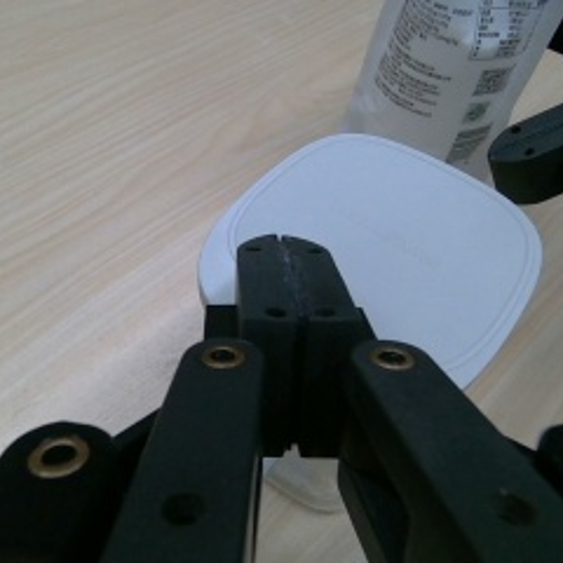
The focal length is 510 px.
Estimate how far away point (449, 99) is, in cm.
26.1
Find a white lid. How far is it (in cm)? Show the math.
Position in the image: (404, 252)
Edges: (233, 201), (531, 297)
Span in the image = √((531 − 233)² + (297 − 201)²) = 313 px
True span ≈ 7.0 cm
Depth = focal length × true span ÷ span in the image = 510 × 7.0 ÷ 313 = 11.4 cm
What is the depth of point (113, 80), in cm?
37.0
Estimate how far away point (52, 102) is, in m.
0.35
